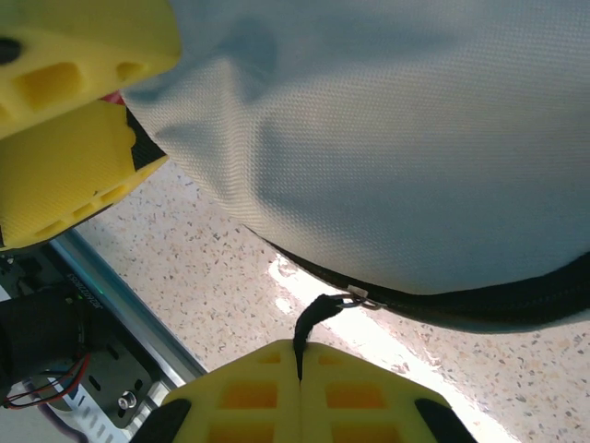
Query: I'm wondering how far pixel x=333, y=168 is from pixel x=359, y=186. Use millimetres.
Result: 8 millimeters
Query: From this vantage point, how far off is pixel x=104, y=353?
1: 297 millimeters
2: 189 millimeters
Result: 1: 297 millimeters
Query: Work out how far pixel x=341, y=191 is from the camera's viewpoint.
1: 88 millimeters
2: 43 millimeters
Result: 1: 88 millimeters
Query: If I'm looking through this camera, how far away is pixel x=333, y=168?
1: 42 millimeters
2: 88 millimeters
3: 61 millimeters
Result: 2: 88 millimeters
